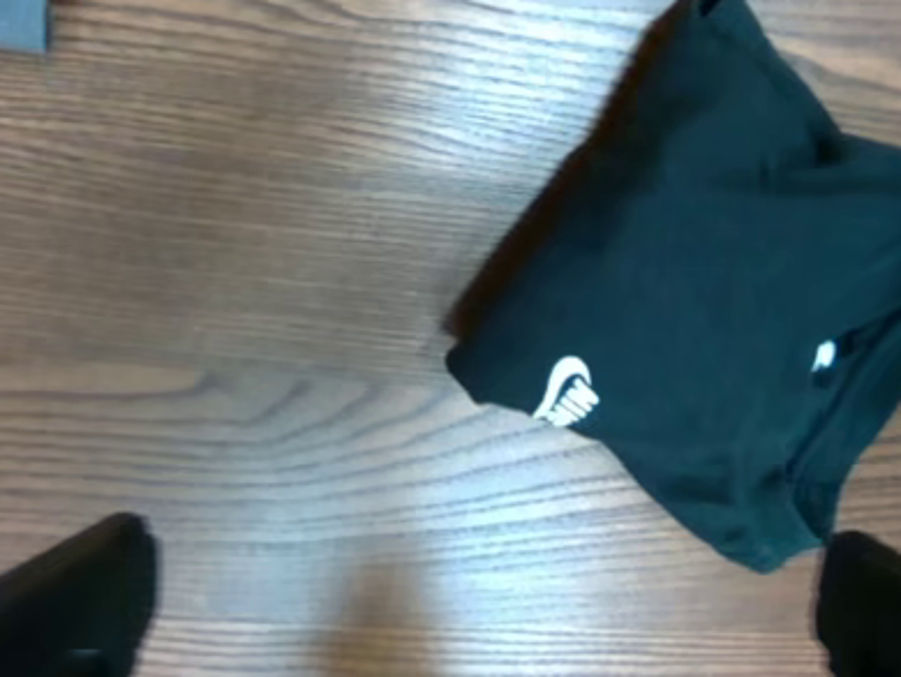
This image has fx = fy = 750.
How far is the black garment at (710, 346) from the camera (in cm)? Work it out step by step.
True span ~ 17.3 cm
Edges: (623, 462), (865, 140)
Apparent span = sqrt((865 - 623)**2 + (462 - 140)**2) = 403 px
Depth = focal length * true span / apparent span = 750 * 17.3 / 403 = 32.2 cm
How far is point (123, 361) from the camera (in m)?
0.31
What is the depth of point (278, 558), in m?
0.34
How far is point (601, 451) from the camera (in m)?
0.35
